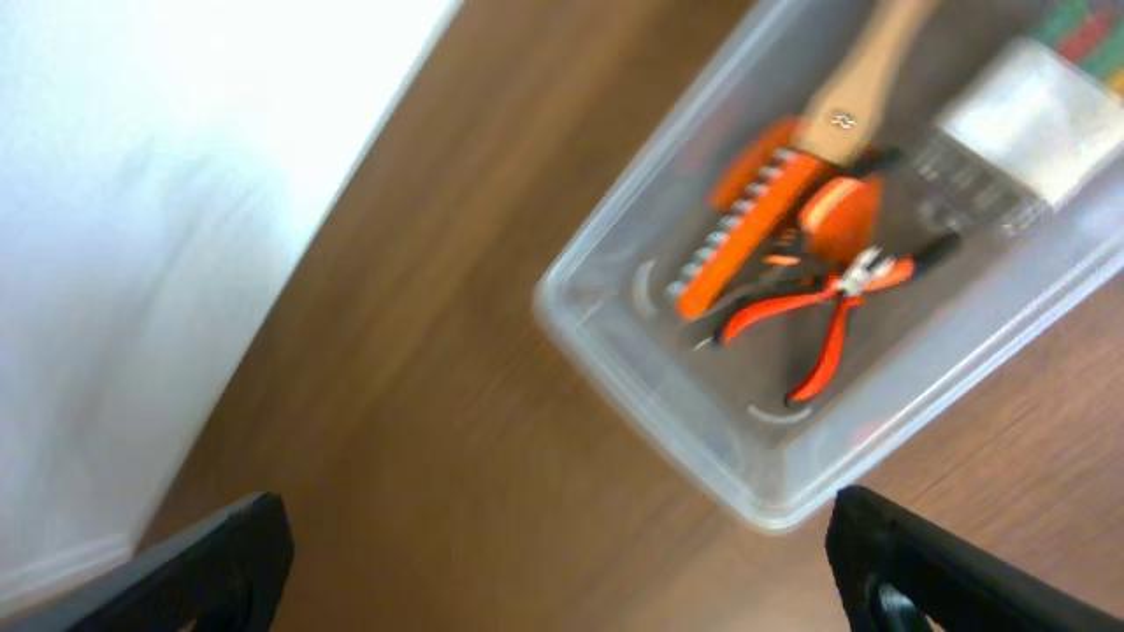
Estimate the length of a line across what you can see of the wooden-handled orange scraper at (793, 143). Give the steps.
True span ≈ 4.9 cm
Endpoints: (773, 125), (830, 177)
Apparent span = √((830 - 773)² + (177 - 125)²) = 77 px
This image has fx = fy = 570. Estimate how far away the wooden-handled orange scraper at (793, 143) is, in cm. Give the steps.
Distance from the camera = focal length × true span / apparent span = 570 × 4.9 / 77 = 36.3 cm
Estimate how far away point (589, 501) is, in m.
0.44
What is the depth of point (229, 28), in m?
0.35
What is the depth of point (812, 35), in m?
0.35
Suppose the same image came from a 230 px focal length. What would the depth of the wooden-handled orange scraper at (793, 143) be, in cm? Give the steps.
Distance from the camera = focal length × true span / apparent span = 230 × 4.9 / 77 = 14.6 cm
